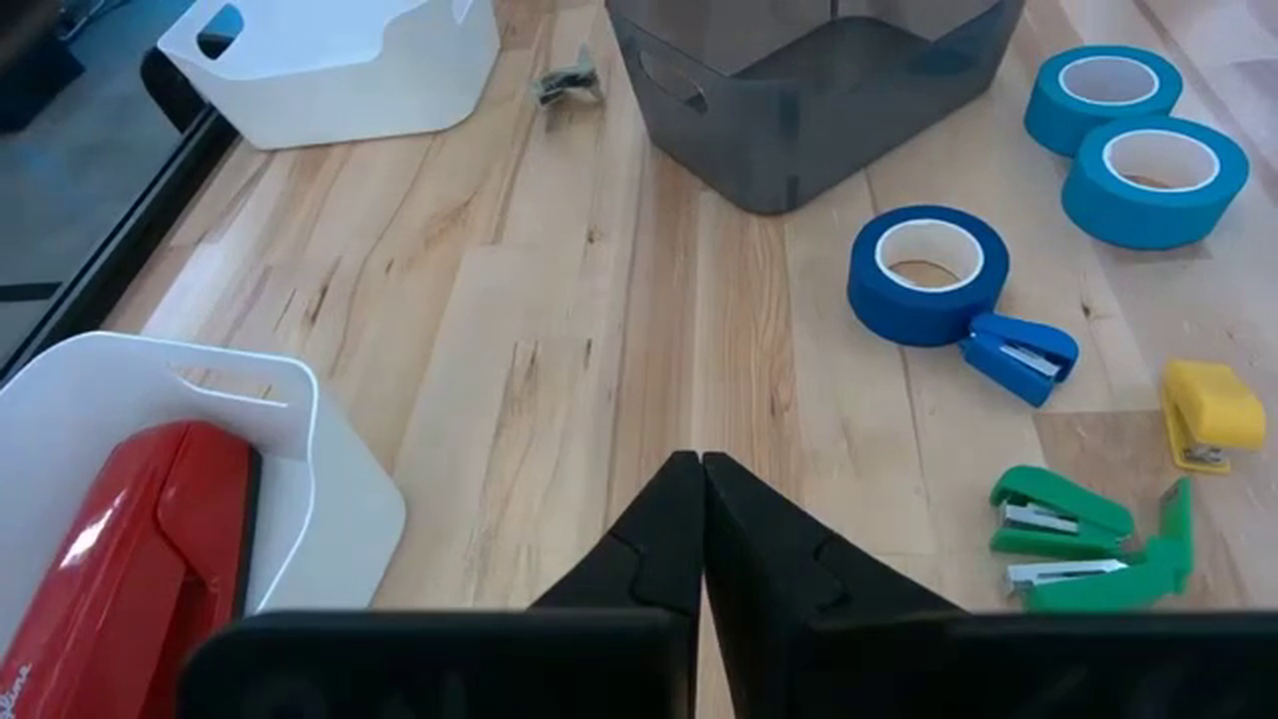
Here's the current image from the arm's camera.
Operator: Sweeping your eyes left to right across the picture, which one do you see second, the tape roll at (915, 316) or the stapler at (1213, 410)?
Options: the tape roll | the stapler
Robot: the stapler
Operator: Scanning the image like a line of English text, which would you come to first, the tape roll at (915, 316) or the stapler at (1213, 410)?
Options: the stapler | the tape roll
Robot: the tape roll
